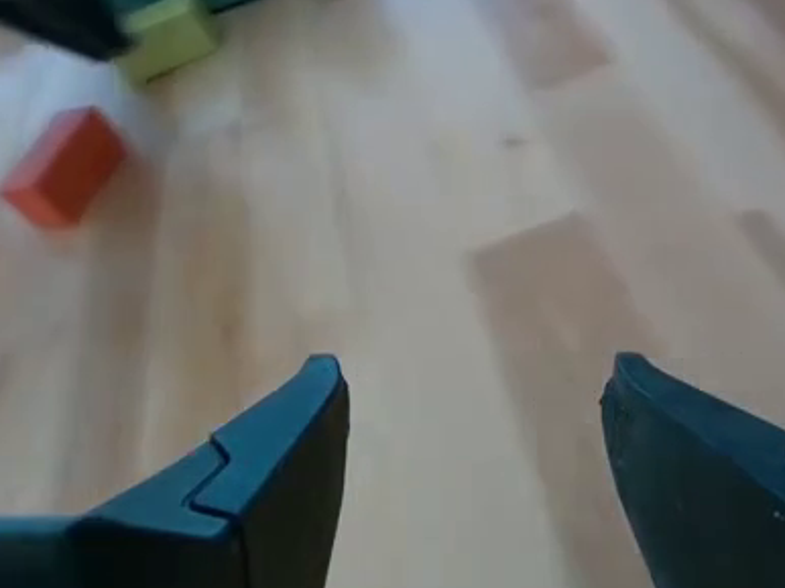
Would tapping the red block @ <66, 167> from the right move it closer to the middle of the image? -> no
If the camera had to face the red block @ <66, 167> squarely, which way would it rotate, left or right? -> left
